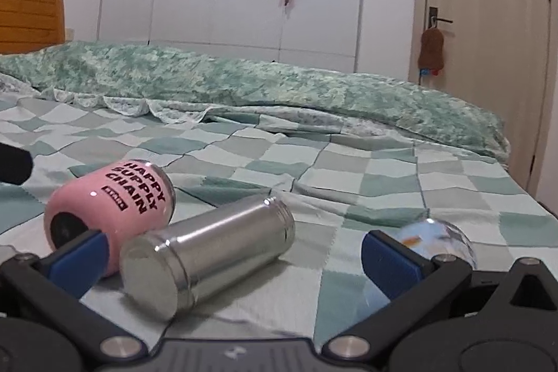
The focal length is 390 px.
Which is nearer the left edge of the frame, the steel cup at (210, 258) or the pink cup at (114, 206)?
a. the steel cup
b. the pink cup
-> b. the pink cup
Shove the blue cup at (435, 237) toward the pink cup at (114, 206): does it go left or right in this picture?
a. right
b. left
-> b. left
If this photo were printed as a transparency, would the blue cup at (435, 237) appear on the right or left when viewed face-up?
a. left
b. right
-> b. right
